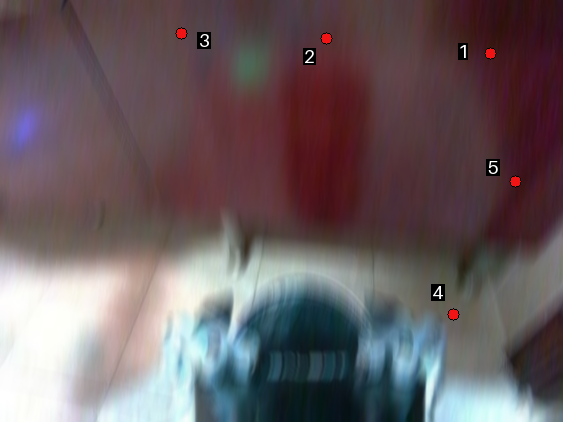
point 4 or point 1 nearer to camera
Point 1.
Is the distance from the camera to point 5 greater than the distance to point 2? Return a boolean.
True
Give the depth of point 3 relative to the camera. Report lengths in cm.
39.5 cm.
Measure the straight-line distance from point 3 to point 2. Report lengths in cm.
19.9 cm.
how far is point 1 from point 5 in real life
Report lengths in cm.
19.3 cm.
